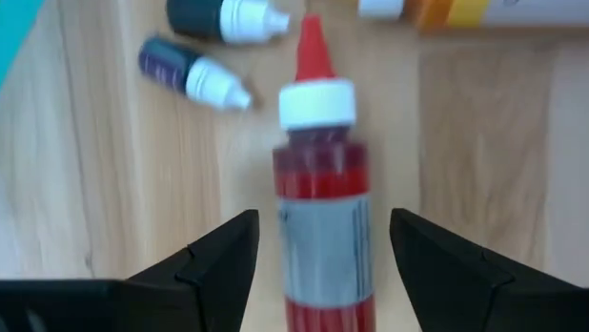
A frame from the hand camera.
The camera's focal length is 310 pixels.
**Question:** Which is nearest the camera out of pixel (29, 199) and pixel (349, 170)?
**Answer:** pixel (349, 170)

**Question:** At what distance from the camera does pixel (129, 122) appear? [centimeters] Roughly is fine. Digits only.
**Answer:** 15

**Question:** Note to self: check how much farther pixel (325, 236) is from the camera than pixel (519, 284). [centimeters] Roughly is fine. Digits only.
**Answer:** 5

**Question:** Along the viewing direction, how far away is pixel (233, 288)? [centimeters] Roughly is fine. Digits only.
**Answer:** 8

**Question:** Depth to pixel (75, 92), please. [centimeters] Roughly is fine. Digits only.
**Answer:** 15

